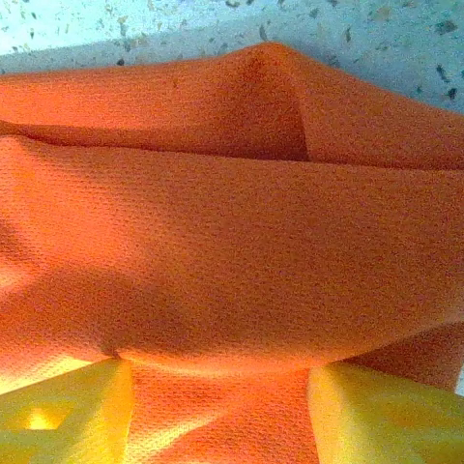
What's the fingertip-to-target distance if the target is the cloth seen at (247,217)? A rough figure will do. Say it as you would aloud. Answer: Four centimetres
